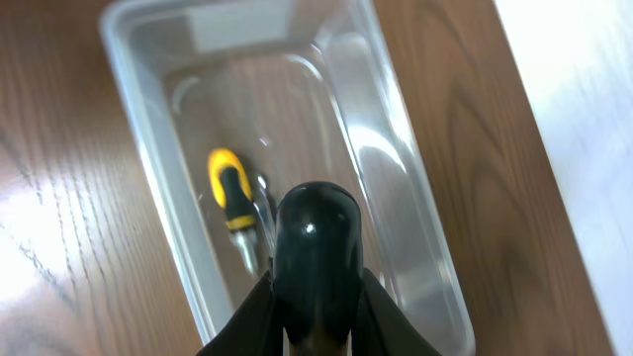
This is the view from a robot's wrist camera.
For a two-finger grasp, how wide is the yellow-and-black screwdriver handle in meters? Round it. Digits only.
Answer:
0.03
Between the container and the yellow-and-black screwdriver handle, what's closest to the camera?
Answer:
yellow-and-black screwdriver handle
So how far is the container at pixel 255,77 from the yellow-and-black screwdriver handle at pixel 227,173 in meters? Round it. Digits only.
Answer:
0.11
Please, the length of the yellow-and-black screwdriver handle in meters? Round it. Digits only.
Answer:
0.07
